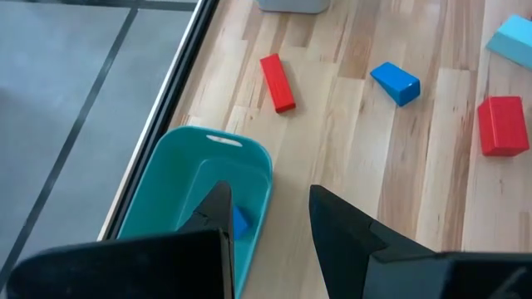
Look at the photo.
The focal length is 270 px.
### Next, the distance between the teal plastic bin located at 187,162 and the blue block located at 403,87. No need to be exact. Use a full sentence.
Going straight from the teal plastic bin located at 187,162 to the blue block located at 403,87 covers 29 cm.

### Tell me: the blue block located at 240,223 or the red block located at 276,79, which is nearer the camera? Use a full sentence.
In this photo, of the blue block located at 240,223 and the red block located at 276,79, the one closer to the camera is the blue block.

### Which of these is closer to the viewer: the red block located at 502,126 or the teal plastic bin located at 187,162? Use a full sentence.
Comparing the red block located at 502,126 with the teal plastic bin located at 187,162, the nearer to the camera is the red block.

